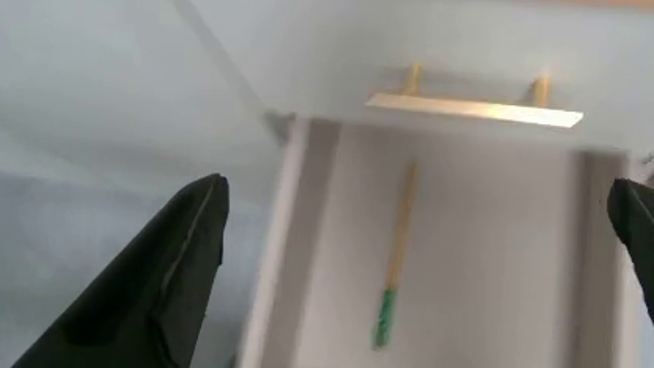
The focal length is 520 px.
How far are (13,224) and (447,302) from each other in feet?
2.994

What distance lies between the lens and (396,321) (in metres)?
0.571

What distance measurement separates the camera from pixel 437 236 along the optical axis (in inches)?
22.80

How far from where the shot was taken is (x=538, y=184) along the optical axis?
0.567 m

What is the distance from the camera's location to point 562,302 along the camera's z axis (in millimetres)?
534

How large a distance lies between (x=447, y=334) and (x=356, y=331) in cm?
10.2

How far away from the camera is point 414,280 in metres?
0.581

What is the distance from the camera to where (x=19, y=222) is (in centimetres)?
108.0

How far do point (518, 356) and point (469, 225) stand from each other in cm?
15.2

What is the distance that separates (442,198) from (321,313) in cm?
19.2

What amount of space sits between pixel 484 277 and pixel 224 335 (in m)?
0.547

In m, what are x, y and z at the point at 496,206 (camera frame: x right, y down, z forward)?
(0.194, 0.026, 0.573)

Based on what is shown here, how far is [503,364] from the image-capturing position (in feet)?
1.741

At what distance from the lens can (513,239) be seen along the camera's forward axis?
0.559 m

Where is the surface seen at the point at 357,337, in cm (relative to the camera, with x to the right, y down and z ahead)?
(3.5, 17.3, 57.3)

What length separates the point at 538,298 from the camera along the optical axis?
54.2 centimetres

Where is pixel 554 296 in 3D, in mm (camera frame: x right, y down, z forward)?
(251, 124, 539)

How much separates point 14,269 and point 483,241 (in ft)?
3.027
